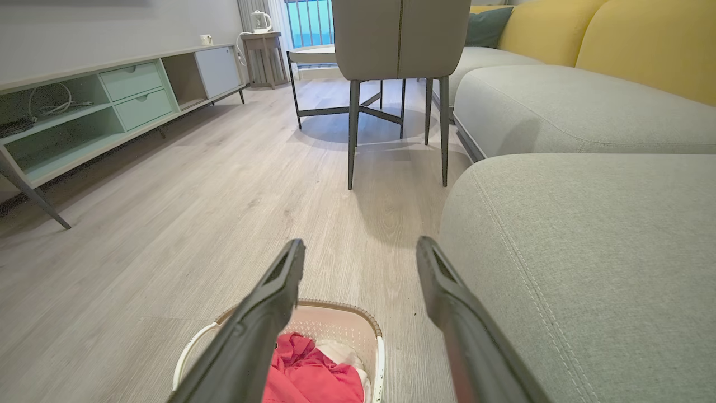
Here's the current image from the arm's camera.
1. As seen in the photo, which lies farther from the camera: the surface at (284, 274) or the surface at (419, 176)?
The surface at (419, 176) is the more distant one.
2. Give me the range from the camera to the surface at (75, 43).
144.7 centimeters from the camera.
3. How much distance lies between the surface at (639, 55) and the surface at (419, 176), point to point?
It comes to 108.1 centimeters.
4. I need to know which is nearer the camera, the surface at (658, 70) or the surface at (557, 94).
It's the surface at (557, 94).
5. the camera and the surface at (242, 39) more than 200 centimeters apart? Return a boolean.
true
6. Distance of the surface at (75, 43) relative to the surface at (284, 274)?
Roughly 222.9 centimeters.
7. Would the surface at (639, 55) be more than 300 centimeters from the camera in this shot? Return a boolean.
false
